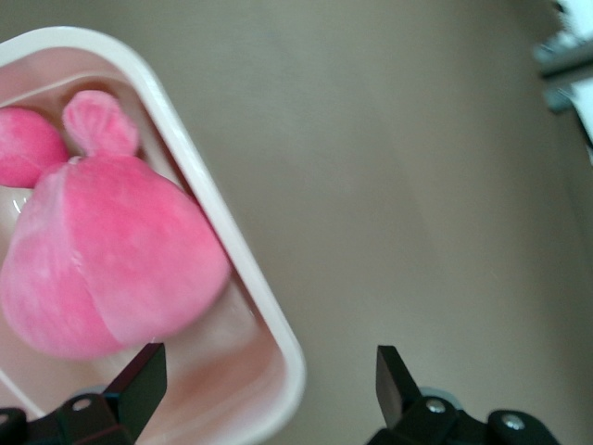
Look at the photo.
Please tell me the depth of pixel (x=488, y=198) as seen from the camera. [inches] Answer: That's 17 in.
Next, the distance between pixel (x=48, y=417) and pixel (x=61, y=102). [inches] Answer: roughly 11 in
Tell me the distance between the toy seen at (x=110, y=259) and pixel (x=191, y=74). [inches] Answer: About 8 in.
